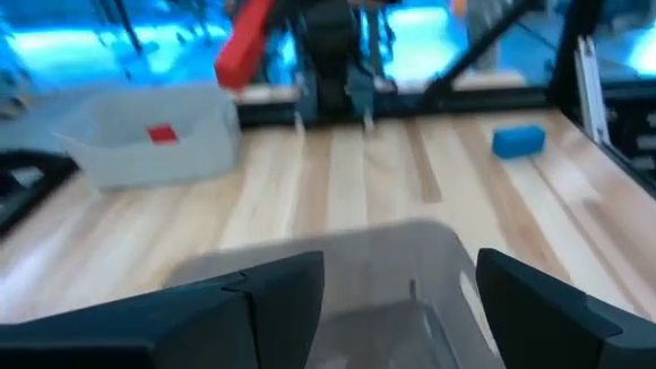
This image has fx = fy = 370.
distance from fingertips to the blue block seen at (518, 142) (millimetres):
419
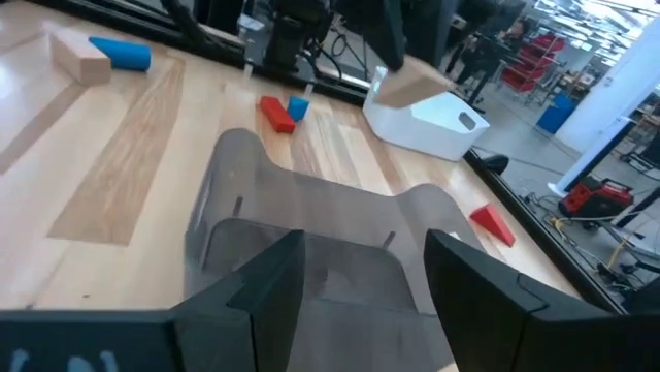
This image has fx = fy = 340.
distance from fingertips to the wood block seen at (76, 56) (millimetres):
387
